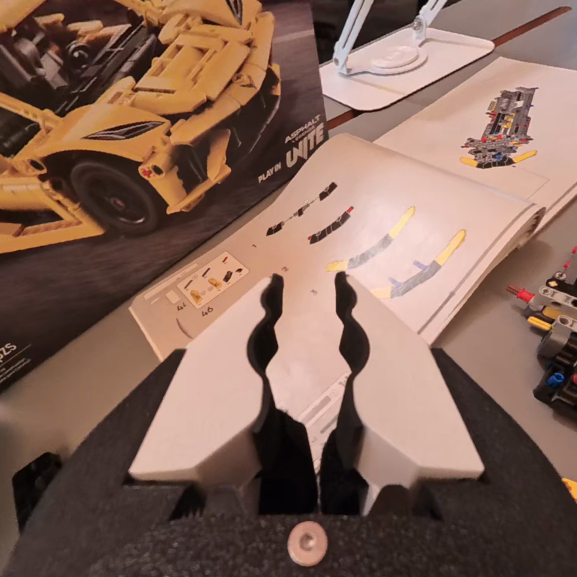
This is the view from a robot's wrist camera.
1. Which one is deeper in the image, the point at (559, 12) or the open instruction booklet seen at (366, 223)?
The point at (559, 12).
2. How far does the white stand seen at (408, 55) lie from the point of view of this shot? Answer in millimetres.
457 mm.
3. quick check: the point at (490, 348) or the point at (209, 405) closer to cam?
The point at (209, 405).
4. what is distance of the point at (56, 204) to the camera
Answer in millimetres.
232 mm.
